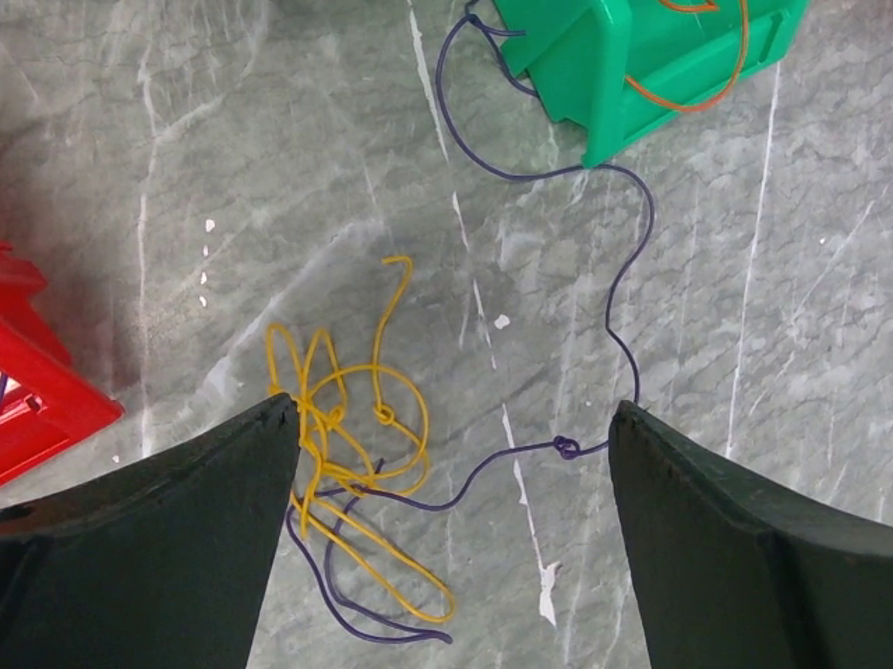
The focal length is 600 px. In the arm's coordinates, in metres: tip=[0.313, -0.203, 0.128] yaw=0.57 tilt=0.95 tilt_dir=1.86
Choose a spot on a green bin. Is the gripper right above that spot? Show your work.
Green bin: pixel (596, 42)
Going straight down, the gripper lands at: (366, 380)
Gap right in the image: about 0.062 m
Gap up in the image: about 0.122 m
Image right, in the arm's axes = (cos(yaw), sin(yaw)) = (cos(0.57), sin(0.57)) = (0.842, 0.540)
Image up, in the arm's axes = (-sin(yaw), cos(yaw)) = (-0.540, 0.842)
Move = gap right * image right + gap up * image up = 0.062 * (0.842, 0.540) + 0.122 * (-0.540, 0.842) = (-0.014, 0.136) m
Goal = tip + move = (0.313, -0.203) + (-0.014, 0.136) = (0.299, -0.067) m
Distance to move = sqrt((-0.014)^2 + 0.136^2) = 0.137 m
Lined up (within 0.02 m)? 0.137 >= 0.02, so no
